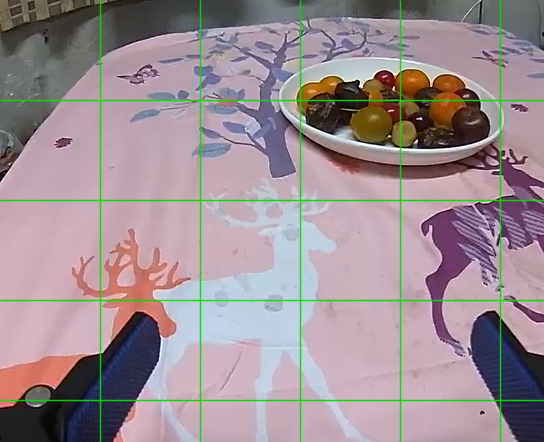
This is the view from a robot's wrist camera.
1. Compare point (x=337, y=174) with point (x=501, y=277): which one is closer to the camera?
point (x=501, y=277)
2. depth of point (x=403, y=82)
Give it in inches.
17
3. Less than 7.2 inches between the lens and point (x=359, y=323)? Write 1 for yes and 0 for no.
0
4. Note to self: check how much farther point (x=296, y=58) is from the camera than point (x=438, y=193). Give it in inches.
10
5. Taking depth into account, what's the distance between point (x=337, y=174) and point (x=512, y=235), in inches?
6
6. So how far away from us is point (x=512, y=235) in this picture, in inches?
11
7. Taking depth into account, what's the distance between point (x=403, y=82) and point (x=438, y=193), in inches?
7
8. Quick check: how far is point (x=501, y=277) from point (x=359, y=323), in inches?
5
